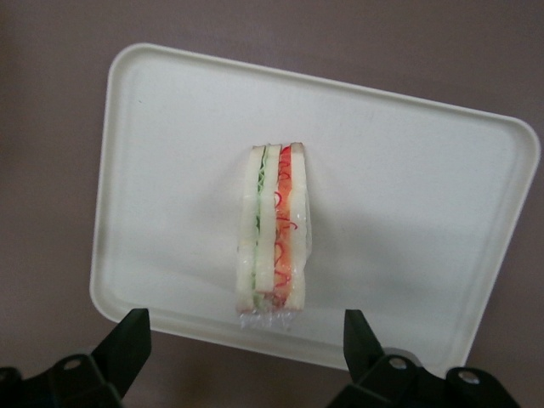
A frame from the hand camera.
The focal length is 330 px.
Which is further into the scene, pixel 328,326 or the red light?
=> I don't see a red light.
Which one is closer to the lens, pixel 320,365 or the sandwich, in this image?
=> the sandwich
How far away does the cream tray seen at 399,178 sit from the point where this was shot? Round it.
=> ~29cm
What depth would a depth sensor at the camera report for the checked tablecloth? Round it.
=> I don't see the checked tablecloth anywhere in the frame.
